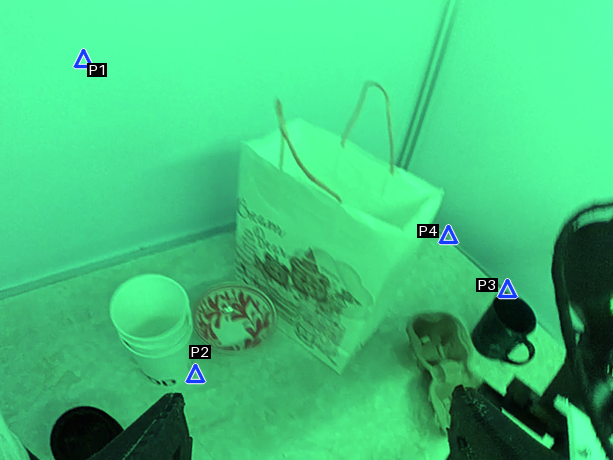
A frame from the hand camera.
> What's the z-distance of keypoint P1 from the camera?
38 cm.
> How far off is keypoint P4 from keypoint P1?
85 cm.
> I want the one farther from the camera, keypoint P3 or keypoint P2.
Keypoint P3.
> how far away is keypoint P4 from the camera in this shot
86 cm.
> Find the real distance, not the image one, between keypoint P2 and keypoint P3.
69 cm.
